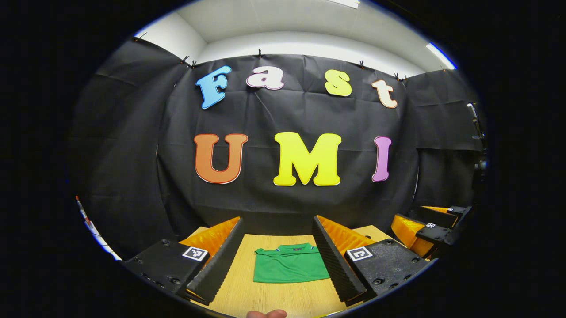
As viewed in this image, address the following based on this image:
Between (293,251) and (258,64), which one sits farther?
(258,64)

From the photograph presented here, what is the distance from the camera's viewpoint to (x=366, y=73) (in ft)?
2.309

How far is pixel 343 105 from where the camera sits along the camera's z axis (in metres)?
0.724

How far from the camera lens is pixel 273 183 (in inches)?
26.93

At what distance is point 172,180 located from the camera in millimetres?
626

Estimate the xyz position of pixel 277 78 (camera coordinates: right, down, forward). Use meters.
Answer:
(-0.023, -0.572, 0.720)

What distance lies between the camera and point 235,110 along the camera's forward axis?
716 millimetres

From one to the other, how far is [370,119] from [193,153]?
1.058 m

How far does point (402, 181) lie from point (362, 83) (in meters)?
0.789

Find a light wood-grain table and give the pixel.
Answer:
[247, 291]

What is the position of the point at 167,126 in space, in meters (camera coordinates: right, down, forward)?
(-0.700, -0.250, 0.630)

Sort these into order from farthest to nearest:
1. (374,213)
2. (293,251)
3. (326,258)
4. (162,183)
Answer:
1. (374,213)
2. (162,183)
3. (293,251)
4. (326,258)

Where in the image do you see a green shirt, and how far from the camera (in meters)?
[289,267], 0.399 meters

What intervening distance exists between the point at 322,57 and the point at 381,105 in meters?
0.576

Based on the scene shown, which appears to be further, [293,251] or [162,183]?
[162,183]

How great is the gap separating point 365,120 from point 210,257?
90.1 cm

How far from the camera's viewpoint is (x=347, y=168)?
693 millimetres

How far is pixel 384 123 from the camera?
667mm

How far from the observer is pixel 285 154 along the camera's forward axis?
27.33 inches
